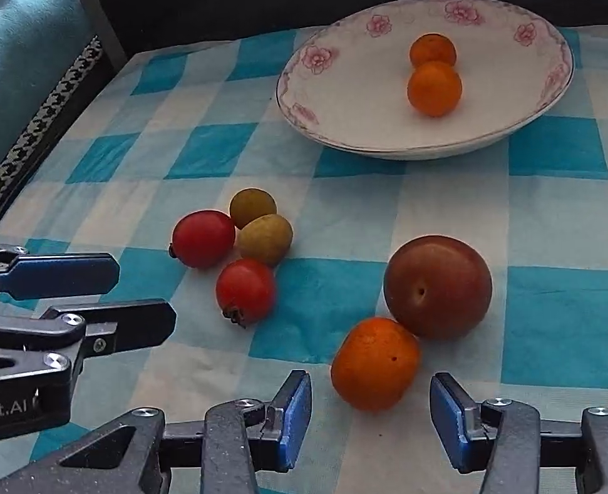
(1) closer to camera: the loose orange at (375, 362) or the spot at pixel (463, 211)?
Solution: Pretty sure it's the loose orange at (375, 362).
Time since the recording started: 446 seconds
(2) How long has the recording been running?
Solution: The recording has been running for 446 seconds.
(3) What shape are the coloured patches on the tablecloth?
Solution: Roughly square checks
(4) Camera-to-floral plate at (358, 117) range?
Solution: 10.9 inches.
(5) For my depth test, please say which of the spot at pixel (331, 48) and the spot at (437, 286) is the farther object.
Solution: The spot at pixel (331, 48), I'd say.
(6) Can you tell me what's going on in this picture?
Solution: Robot gripper fingers reach over a checked tablecloth with small round red, orange, olive and dark reddish-brown items on it, and a flower-patterned dish holding two more orange ones sits behind.
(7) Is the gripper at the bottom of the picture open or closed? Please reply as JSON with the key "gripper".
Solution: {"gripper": "open"}
